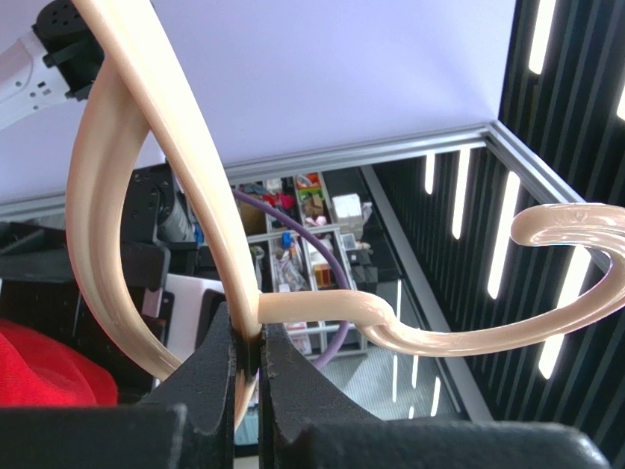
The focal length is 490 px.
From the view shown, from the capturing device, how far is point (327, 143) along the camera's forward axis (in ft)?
2.778

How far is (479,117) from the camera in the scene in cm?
86.5

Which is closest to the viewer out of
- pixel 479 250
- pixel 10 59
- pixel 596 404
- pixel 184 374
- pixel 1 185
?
pixel 184 374

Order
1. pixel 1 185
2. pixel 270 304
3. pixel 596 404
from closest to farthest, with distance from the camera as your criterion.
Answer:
pixel 270 304 < pixel 1 185 < pixel 596 404

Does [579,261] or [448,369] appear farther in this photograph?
[448,369]

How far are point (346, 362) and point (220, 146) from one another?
4.180 meters

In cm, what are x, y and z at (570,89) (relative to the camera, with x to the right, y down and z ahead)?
(130.0, -73.7, 265.1)

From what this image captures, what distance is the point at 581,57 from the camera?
249.9 centimetres

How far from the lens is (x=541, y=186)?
0.725 meters

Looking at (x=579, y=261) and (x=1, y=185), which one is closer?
(x=1, y=185)

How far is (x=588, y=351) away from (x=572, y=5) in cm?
182.9

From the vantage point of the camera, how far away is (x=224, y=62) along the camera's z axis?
73.7cm

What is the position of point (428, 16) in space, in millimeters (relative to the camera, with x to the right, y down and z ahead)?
(169, -324, 751)

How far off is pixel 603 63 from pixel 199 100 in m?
2.212

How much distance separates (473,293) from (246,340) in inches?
177.65

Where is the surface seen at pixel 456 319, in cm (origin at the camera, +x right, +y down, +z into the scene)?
(132.8, 79.7, 471.9)

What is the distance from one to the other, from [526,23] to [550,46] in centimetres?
28.4

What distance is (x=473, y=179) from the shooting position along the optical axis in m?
4.001

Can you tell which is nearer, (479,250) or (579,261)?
(579,261)

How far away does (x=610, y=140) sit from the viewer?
93.15 inches

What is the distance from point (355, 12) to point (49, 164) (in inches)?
21.88

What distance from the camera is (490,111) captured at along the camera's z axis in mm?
862

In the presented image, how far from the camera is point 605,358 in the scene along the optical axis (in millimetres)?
2719
